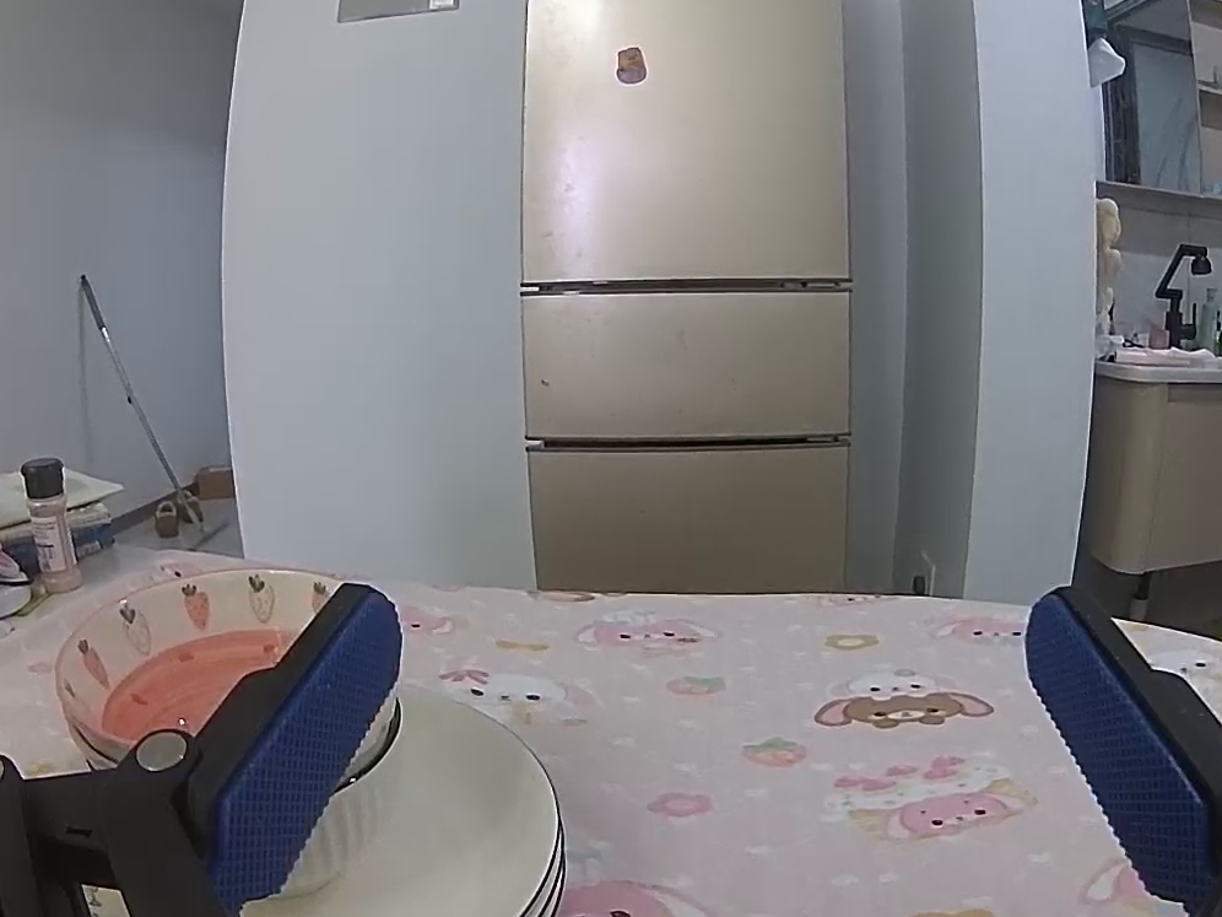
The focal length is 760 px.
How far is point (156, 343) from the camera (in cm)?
261.0
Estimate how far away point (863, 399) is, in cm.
169.8
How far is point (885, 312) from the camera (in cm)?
167.9
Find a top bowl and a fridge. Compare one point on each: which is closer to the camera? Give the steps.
Top bowl: at (153, 658), depth ≈ 20.5 cm
Fridge: at (686, 287), depth ≈ 114.4 cm
Depths: 20.5 < 114.4
Closer: top bowl
